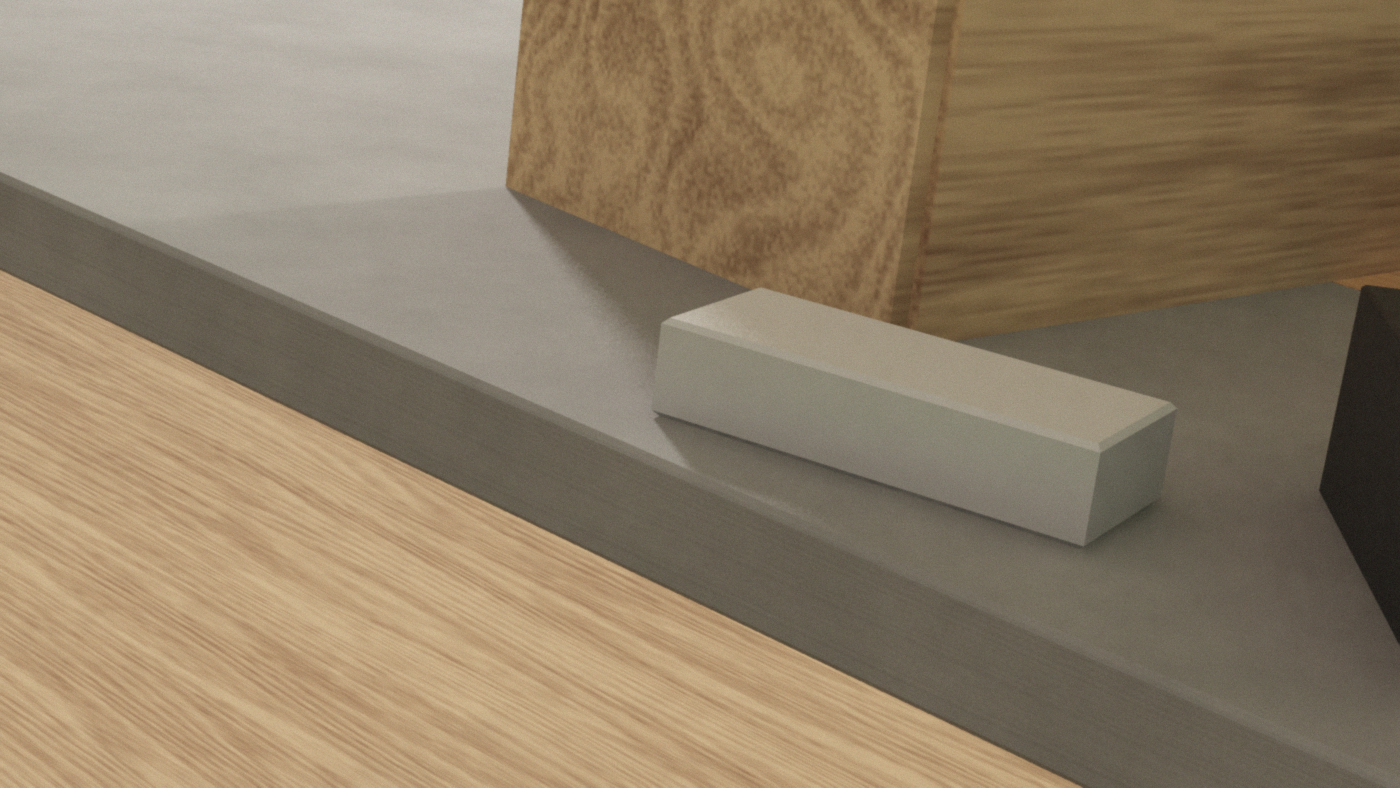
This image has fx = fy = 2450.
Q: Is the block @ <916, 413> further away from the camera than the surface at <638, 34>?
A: no
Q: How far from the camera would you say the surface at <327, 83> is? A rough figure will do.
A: about 890 millimetres
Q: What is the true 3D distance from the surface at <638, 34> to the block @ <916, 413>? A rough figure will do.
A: about 217 millimetres
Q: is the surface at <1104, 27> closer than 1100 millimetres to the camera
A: yes
